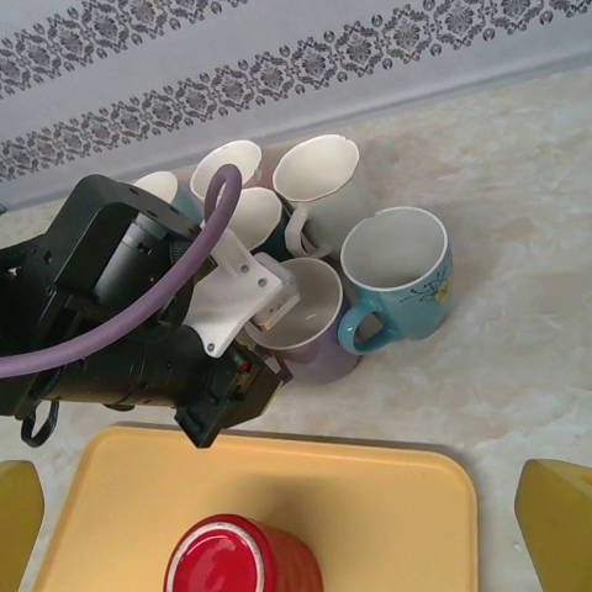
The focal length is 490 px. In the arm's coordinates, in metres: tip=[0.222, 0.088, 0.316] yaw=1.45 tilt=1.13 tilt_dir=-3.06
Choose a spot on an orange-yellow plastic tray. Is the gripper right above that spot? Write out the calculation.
Orange-yellow plastic tray: pixel (384, 517)
Going straight down, the gripper lands: below the image
Offset right in the image ≈ -0.040 m
Offset up in the image ≈ 0.060 m
Image right, in the arm's axes = (cos(yaw), sin(yaw)) = (cos(1.45), sin(1.45)) = (0.121, 0.993)
Image up, in the arm's axes = (-sin(yaw), cos(yaw)) = (-0.993, 0.121)
Move = offset right × image right + offset up × image up = -0.040 × (0.121, 0.993) + 0.060 × (-0.993, 0.121) = (-0.064, -0.032) m
Target = tip + move = (0.222, 0.088) + (-0.064, -0.032) = (0.158, 0.056) m
Distance to move = √((-0.064)² + (-0.032)²) = 0.072 m
Lined up (within 0.02 m)? 0.072 ≥ 0.02, so no
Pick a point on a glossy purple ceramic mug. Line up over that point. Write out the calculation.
Glossy purple ceramic mug: pixel (299, 327)
Going straight down, the gripper lands: below the image
Offset right in the image ≈ -0.083 m
Offset up in the image ≈ 0.210 m
Image right, in the arm's axes = (cos(yaw), sin(yaw)) = (cos(1.45), sin(1.45)) = (0.121, 0.993)
Image up, in the arm's axes = (-sin(yaw), cos(yaw)) = (-0.993, 0.121)
Move = offset right × image right + offset up × image up = -0.083 × (0.121, 0.993) + 0.210 × (-0.993, 0.121) = (-0.219, -0.057) m
Target = tip + move = (0.222, 0.088) + (-0.219, -0.057) = (0.003, 0.031) m
Distance to move = √((-0.219)² + (-0.057)²) = 0.226 m
Lined up to begin with (within 0.02 m)? 0.226 ≥ 0.02, so no
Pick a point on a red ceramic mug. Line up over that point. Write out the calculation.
Red ceramic mug: pixel (228, 554)
Going straight down, the gripper lands: below the image
Offset right in the image ≈ -0.128 m
Offset up in the image ≈ 0.029 m
Image right, in the arm's axes = (cos(yaw), sin(yaw)) = (cos(1.45), sin(1.45)) = (0.121, 0.993)
Image up, in the arm's axes = (-sin(yaw), cos(yaw)) = (-0.993, 0.121)
Move = offset right × image right + offset up × image up = -0.128 × (0.121, 0.993) + 0.029 × (-0.993, 0.121) = (-0.044, -0.124) m
Target = tip + move = (0.222, 0.088) + (-0.044, -0.124) = (0.178, -0.036) m
Distance to move = √((-0.044)² + (-0.124)²) = 0.132 m
Lined up to begin with (within 0.02 m)? 0.132 ≥ 0.02, so no
